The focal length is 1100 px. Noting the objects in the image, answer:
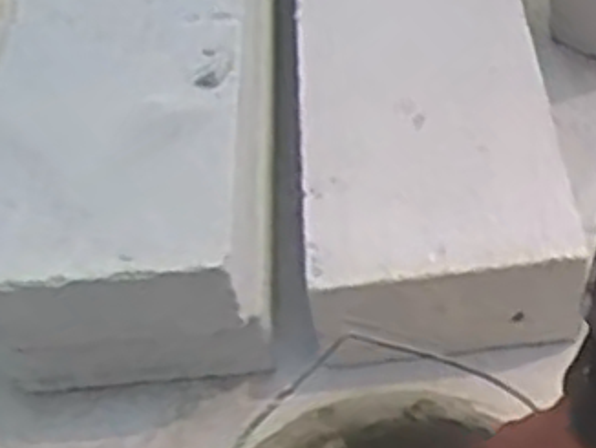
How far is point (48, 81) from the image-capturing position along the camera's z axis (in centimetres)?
85.6

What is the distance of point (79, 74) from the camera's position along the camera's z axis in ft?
2.823

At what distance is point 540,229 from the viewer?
2.546ft

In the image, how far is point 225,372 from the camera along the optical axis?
0.844 meters

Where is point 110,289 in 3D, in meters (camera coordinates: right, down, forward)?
(-0.124, 0.043, 0.753)

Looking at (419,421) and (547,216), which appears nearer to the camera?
(419,421)

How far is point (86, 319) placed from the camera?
0.776m

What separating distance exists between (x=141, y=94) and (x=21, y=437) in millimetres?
269

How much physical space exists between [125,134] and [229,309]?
153 mm

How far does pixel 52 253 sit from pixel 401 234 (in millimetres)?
238

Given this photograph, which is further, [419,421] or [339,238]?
[339,238]

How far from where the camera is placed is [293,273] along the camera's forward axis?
2.740 ft

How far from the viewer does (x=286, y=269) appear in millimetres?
834

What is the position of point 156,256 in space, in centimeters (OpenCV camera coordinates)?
(-9.4, 2.2, 74.7)

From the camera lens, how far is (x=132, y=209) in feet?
2.568

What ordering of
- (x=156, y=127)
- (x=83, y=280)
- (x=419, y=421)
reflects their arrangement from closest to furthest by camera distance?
(x=419, y=421) → (x=83, y=280) → (x=156, y=127)

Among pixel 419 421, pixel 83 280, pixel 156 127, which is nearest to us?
pixel 419 421

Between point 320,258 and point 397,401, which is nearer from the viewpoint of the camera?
point 397,401

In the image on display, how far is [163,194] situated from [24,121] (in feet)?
0.414

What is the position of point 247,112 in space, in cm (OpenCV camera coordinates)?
(-3.8, -8.5, 84.3)

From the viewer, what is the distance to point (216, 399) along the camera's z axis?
0.836 metres

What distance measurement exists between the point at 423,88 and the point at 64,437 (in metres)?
0.379

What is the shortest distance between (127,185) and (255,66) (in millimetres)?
163
